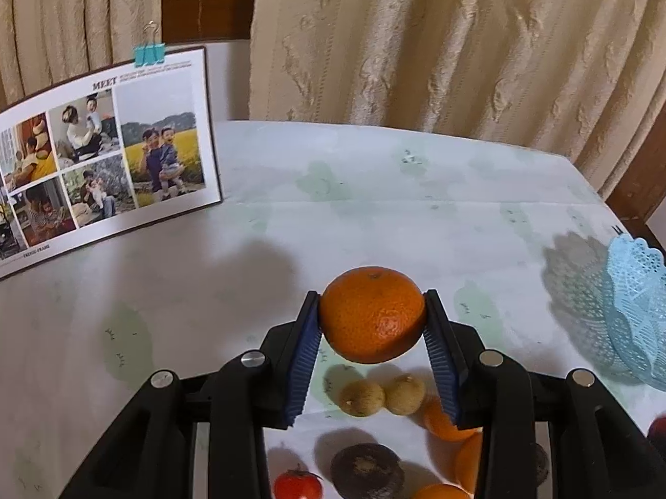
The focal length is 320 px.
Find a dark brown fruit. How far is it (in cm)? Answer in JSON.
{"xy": [368, 475], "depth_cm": 12.6}
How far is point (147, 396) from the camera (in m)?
0.051
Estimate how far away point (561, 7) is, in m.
0.520
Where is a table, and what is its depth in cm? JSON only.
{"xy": [427, 198], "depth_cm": 33.7}
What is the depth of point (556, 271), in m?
0.303
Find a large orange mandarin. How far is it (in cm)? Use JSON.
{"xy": [373, 315], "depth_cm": 9.9}
